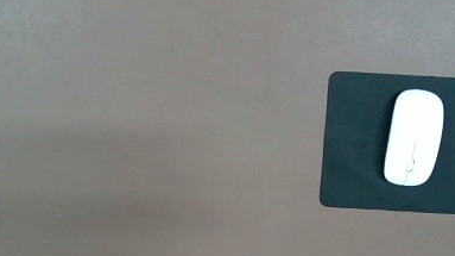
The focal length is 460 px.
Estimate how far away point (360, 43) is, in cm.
52.8
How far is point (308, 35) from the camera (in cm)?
52.8
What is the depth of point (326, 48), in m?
0.531
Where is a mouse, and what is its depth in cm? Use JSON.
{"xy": [415, 136], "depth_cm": 52.0}
